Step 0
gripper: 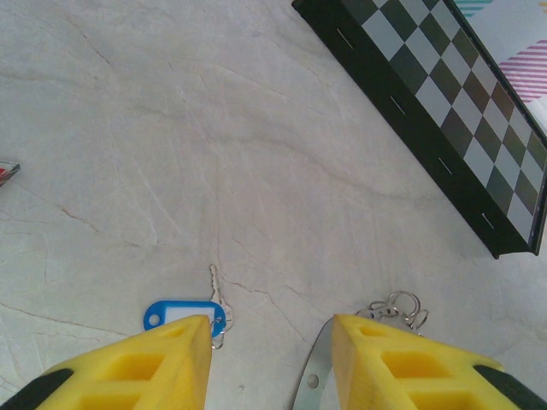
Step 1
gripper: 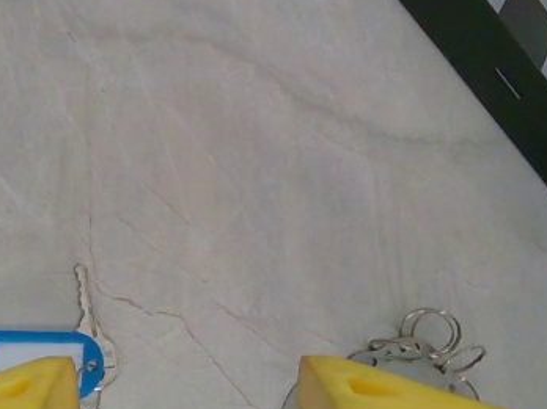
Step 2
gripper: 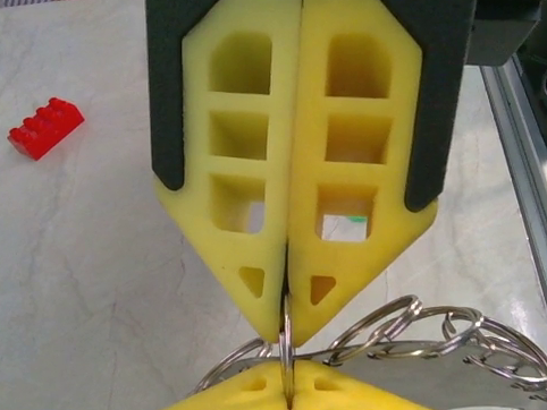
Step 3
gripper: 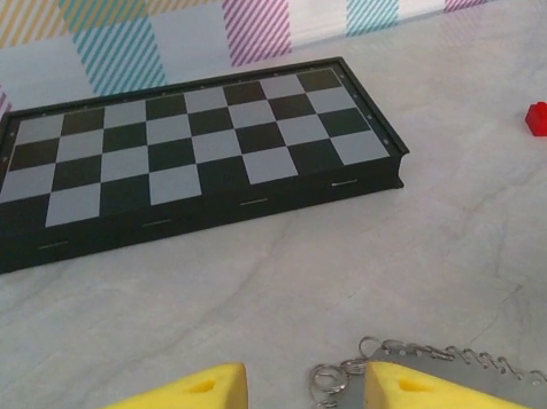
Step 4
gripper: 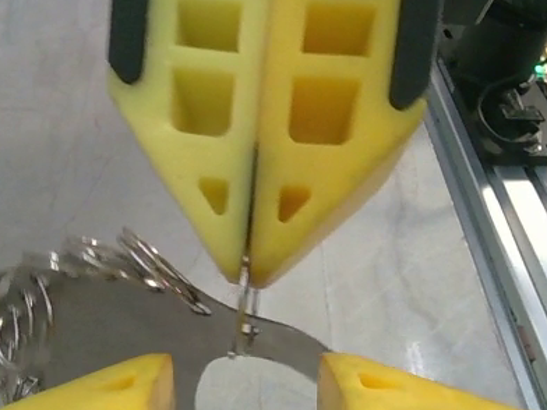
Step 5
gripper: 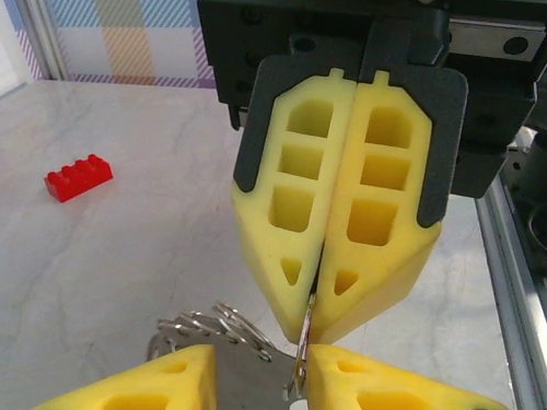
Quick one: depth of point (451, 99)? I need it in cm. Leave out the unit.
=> 10.3
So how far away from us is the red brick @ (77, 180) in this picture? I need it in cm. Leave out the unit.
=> 45.2
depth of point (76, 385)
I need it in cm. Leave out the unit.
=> 27.6
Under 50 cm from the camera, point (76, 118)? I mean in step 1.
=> yes
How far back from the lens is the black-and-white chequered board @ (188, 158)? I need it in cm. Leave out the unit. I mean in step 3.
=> 39.7
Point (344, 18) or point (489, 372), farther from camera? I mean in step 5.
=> point (489, 372)
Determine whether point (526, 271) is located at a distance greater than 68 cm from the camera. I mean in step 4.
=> no
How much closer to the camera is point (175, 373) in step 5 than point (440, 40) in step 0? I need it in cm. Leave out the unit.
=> 27.7
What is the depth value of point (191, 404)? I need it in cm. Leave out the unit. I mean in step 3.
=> 7.3
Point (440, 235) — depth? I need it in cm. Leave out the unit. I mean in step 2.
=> 29.9
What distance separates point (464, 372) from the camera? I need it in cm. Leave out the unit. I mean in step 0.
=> 6.1
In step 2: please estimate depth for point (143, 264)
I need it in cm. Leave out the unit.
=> 33.0
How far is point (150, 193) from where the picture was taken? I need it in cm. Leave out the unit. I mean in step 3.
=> 36.8
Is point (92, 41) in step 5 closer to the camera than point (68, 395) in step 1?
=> no
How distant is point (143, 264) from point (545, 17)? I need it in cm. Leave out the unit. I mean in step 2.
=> 35.9
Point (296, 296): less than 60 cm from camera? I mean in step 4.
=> yes
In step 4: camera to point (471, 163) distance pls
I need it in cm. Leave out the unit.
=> 39.6
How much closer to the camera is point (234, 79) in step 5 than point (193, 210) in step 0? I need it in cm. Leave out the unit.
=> 7.8
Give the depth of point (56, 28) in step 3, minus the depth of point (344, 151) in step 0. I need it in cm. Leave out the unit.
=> 19.9
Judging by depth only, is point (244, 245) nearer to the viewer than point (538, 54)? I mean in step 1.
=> yes
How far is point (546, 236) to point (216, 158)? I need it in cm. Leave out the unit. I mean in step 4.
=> 32.9
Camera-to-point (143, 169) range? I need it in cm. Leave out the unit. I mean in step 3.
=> 38.9
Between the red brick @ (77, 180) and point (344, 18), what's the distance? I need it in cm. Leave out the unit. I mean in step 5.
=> 40.7
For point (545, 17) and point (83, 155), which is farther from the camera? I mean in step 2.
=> point (83, 155)
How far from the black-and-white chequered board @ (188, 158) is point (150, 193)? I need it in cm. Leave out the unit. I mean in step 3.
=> 4.8
